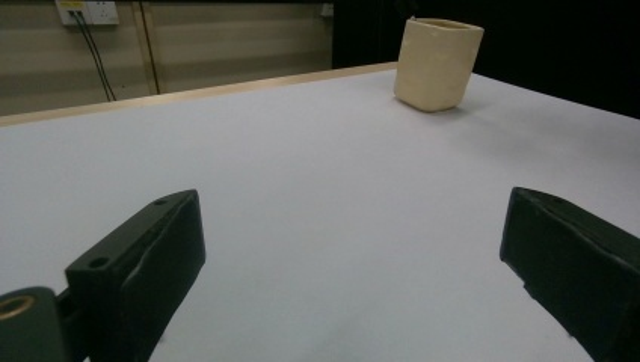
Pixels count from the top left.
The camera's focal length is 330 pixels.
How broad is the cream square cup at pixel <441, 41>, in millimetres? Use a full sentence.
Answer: The real-world width of the cream square cup at pixel <441, 41> is close to 94 mm.
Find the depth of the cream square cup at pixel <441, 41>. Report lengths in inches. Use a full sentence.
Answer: The camera is separated from the cream square cup at pixel <441, 41> by 15.7 in.
